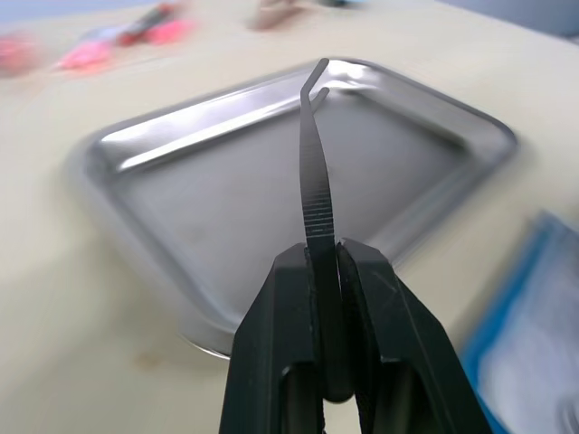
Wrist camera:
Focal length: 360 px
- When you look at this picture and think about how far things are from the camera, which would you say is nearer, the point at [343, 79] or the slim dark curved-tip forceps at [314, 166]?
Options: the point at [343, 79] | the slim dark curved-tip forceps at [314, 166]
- the slim dark curved-tip forceps at [314, 166]
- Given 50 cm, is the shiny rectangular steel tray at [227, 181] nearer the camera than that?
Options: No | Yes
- Yes
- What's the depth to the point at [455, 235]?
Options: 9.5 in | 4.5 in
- 9.5 in
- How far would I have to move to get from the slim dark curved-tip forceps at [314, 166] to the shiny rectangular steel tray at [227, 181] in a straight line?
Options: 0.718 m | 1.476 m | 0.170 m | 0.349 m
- 0.170 m
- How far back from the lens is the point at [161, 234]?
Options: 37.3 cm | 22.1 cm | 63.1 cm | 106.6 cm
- 22.1 cm
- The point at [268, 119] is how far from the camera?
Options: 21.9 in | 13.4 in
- 13.4 in
